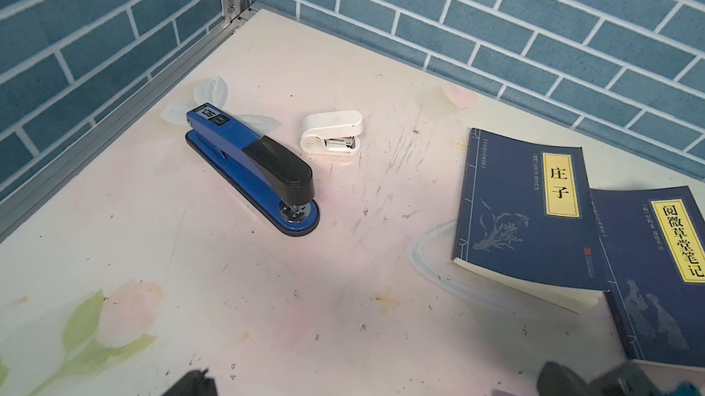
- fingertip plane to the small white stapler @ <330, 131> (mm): 267
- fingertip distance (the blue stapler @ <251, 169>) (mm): 234
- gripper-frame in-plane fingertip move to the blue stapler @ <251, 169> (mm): left by 107, then down by 39
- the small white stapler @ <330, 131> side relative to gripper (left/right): left
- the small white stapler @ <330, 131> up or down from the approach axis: down
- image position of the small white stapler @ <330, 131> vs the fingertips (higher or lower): higher
